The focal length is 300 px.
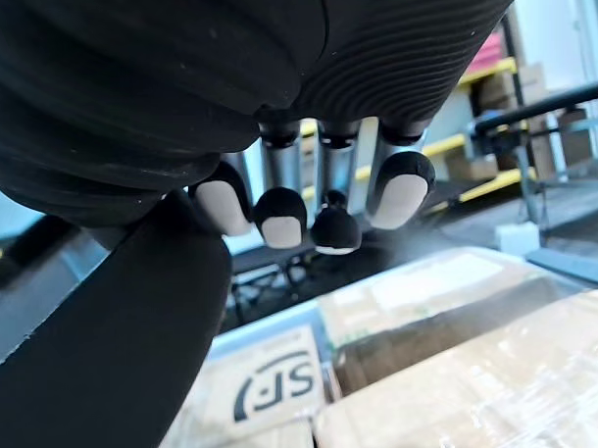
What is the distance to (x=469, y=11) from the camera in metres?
0.057

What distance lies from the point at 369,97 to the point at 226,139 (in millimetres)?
40

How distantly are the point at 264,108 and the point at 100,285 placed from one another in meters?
0.064

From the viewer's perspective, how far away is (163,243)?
0.092 metres

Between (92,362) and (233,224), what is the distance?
0.055 meters

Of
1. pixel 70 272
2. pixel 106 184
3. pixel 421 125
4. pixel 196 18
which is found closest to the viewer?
pixel 196 18

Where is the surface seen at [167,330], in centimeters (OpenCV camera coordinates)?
(-4.0, 3.3, 8.8)

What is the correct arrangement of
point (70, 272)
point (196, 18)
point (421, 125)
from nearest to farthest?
point (196, 18), point (421, 125), point (70, 272)

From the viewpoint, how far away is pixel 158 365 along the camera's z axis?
84 millimetres

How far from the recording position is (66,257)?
15.5 cm

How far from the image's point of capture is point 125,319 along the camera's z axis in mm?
80

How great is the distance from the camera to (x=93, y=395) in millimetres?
71

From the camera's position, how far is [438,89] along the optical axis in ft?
0.248

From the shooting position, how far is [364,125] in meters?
0.125

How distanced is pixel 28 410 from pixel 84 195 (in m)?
0.050

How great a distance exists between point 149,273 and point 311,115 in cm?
6.7

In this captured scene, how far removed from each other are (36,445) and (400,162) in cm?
12.2

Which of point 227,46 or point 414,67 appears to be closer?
point 227,46

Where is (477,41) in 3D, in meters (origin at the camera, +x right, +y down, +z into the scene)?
(0.038, -0.039, 0.065)

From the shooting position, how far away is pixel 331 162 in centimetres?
11.6

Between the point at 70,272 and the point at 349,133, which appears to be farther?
the point at 70,272

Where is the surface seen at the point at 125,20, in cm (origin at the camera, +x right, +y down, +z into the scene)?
(-2.3, -2.7, 3.9)

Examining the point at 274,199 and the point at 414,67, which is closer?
the point at 414,67
